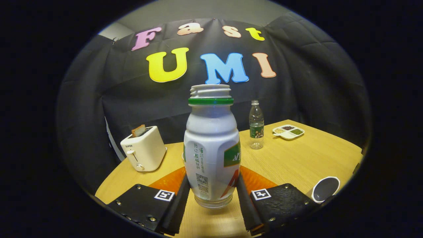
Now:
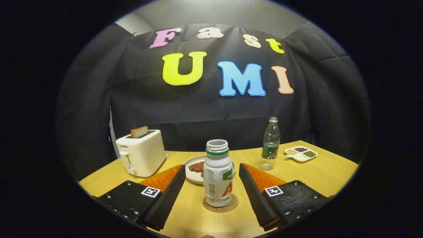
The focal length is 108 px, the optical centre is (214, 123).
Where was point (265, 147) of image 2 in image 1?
[251, 127]
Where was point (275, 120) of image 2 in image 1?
[257, 103]
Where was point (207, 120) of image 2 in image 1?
hidden
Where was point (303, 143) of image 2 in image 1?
[290, 122]
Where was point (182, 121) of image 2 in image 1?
[175, 114]
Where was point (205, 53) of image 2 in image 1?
[187, 49]
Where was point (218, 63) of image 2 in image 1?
[201, 56]
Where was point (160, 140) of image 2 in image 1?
[159, 135]
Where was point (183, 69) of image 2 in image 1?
[168, 66]
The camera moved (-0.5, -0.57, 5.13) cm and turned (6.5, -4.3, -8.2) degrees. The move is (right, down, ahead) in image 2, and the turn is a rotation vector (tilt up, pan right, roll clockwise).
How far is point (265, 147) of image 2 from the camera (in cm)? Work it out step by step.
Same point in image 1: (251, 127)
Lens distortion: too large to triangulate
Depth ≈ 32.3 cm
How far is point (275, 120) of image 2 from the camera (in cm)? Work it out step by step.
Same point in image 1: (257, 103)
Lens distortion: too large to triangulate
Depth ≈ 32.2 cm
